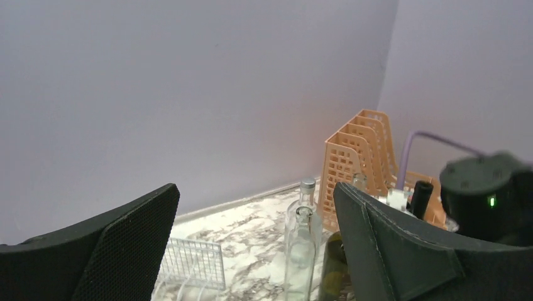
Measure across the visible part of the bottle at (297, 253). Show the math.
Actual size ≈ 5.6 cm
Endpoints: (285, 253), (315, 254)
Size in the image = √((315 - 285)² + (254 - 253)²) = 30 px
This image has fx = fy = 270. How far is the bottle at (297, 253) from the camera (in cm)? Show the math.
Depth = focal length · actual size / size in the image = 270 · 5.6 / 30 = 50.4 cm
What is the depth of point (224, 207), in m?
0.888
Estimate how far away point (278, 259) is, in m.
0.699
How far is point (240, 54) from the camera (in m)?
0.717
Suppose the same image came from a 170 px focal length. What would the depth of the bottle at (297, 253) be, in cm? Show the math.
Depth = focal length · actual size / size in the image = 170 · 5.6 / 30 = 31.7 cm
